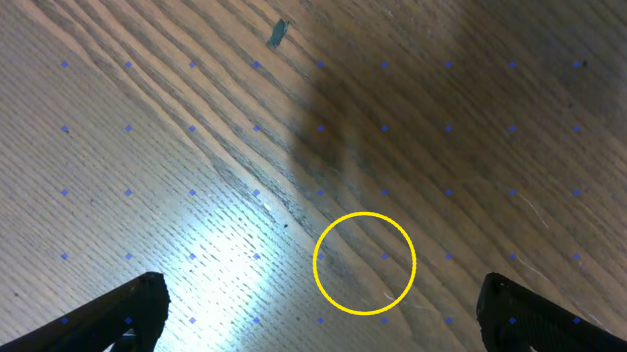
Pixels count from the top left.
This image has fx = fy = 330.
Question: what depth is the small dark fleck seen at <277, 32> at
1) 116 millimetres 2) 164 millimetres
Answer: 2)

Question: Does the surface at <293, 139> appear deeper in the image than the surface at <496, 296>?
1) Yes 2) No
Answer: 1)

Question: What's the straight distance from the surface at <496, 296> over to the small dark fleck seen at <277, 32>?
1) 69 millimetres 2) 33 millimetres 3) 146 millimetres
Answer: 3)

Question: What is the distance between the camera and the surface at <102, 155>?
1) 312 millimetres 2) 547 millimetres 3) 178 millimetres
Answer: 3)

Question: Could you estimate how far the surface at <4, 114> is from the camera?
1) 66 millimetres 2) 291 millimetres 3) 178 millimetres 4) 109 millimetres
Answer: 3)

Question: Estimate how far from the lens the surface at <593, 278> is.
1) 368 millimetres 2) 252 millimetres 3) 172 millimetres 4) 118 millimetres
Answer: 3)

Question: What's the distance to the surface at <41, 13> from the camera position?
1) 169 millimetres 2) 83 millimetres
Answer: 1)

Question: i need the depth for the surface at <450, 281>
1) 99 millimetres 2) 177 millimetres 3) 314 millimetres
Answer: 2)

